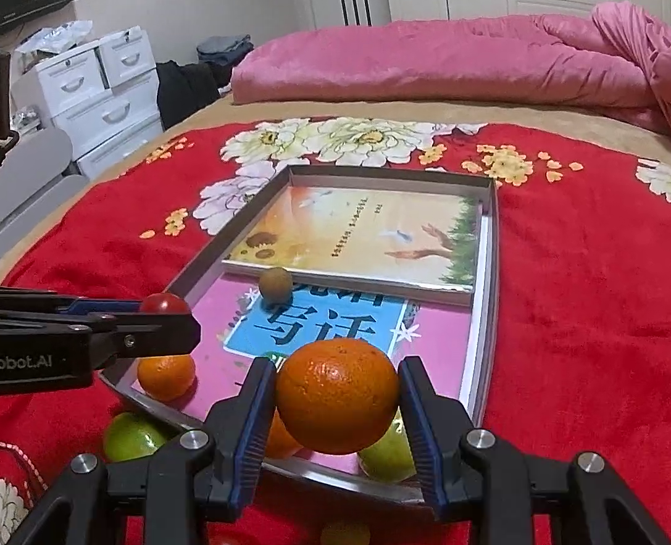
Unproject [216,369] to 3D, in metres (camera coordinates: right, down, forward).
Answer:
(-0.080, 0.065, 0.240)

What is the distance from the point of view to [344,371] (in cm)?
10.8

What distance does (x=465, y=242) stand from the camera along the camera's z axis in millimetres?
297

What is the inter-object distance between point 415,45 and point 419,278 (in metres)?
0.634

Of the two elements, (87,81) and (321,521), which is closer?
(321,521)

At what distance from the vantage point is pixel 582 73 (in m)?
0.511

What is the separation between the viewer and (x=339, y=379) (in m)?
0.106

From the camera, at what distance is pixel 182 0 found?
1731 mm

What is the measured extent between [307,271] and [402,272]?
0.072 metres

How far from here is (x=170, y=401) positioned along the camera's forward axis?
221mm

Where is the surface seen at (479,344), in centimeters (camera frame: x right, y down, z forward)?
(9.0, 4.5, 22.3)

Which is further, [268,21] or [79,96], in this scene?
[268,21]

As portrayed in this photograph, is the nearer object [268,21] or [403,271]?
[403,271]

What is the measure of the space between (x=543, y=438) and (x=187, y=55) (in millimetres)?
2470

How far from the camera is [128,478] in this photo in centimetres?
6.6

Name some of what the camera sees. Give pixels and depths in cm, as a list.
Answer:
- small yellow-green fruit [345, 541]: 14.2 cm
- orange [337, 396]: 10.4 cm

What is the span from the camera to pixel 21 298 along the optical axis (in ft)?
0.436

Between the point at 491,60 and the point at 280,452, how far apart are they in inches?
28.17
